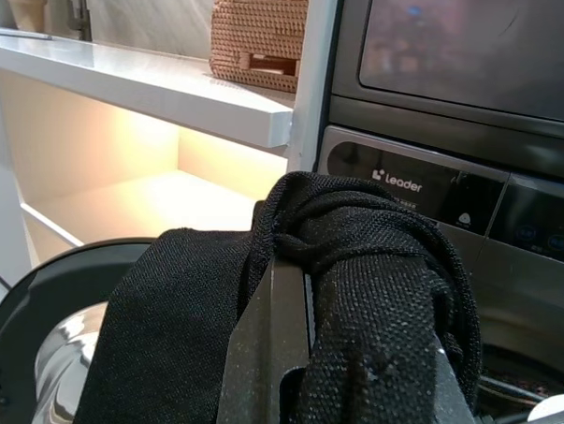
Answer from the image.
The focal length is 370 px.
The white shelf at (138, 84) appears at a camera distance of 47.3 centimetres.
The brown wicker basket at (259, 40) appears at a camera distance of 54.9 centimetres.
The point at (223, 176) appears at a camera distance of 117.7 centimetres.
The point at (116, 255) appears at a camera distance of 38.5 centimetres.
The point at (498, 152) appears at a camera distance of 32.1 centimetres.
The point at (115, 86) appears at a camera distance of 50.1 centimetres.
